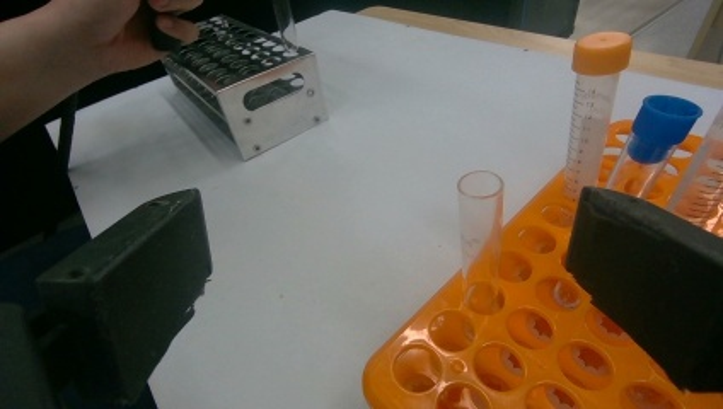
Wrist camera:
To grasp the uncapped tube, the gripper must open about 0.014 m.
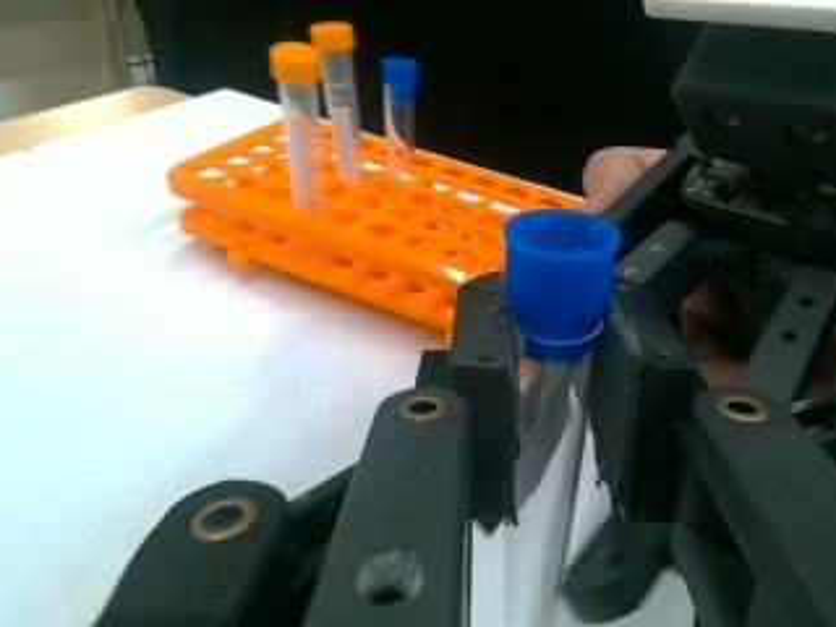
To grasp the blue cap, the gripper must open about 0.017 m.
